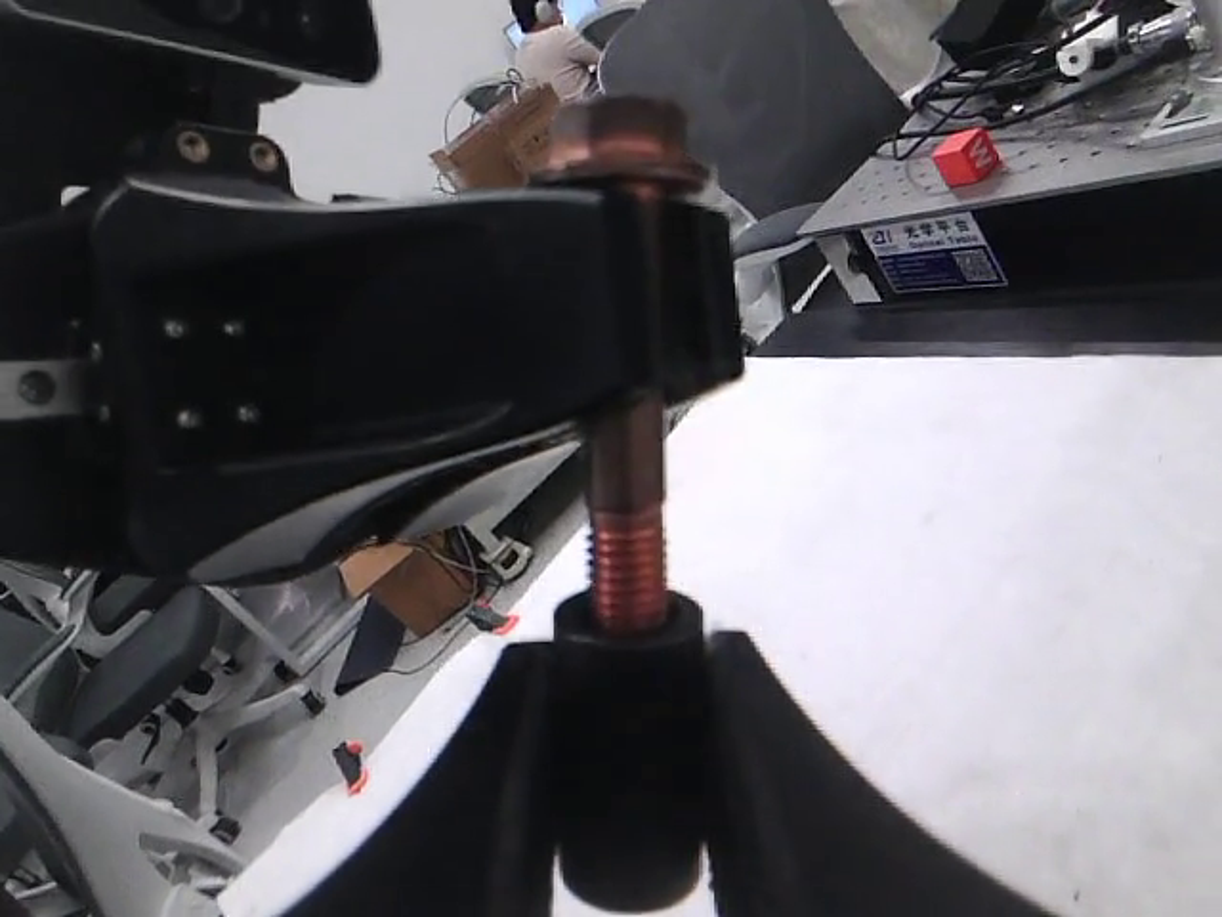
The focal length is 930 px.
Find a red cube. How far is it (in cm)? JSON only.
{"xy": [967, 151], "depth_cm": 67.5}
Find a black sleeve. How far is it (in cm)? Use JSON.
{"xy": [625, 755], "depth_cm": 10.0}
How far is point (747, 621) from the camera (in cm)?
53.8
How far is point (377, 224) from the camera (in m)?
0.109
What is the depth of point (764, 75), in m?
1.462
